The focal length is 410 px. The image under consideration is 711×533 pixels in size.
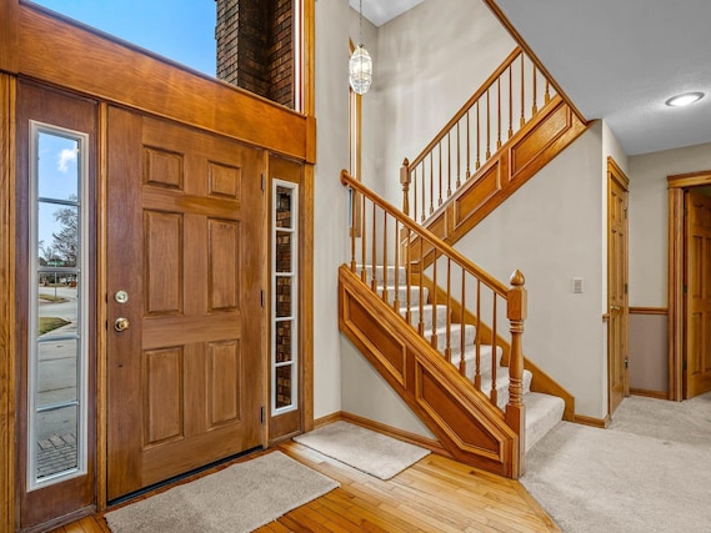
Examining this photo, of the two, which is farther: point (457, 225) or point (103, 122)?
point (457, 225)

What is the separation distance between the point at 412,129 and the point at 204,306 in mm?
4155

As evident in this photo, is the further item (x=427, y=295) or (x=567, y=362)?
(x=427, y=295)

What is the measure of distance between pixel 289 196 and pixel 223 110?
0.73 meters

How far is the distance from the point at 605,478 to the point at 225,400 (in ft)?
7.67

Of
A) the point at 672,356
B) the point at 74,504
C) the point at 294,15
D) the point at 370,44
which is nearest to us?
the point at 74,504

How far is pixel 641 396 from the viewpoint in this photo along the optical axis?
4027mm

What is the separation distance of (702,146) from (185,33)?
467cm

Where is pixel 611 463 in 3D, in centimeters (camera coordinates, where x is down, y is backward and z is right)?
(126, -255, 163)

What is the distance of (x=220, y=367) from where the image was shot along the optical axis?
2.56m

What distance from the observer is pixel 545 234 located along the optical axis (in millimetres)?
3422

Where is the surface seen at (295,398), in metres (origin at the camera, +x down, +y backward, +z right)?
(0.98, -3.01, -0.44)

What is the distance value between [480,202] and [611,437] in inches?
85.2

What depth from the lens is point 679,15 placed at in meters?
1.92

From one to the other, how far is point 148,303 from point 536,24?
2.53m

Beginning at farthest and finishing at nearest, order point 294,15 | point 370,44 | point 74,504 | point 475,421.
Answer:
point 370,44, point 294,15, point 475,421, point 74,504

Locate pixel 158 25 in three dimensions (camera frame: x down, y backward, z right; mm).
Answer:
(-1628, -2770, -1331)

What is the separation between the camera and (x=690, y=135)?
355cm

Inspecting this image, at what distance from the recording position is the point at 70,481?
1.98 metres

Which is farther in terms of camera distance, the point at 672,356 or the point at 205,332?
the point at 672,356

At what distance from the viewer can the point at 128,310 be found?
2.18 m

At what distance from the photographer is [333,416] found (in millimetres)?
3257

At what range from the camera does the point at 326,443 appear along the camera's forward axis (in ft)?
9.26
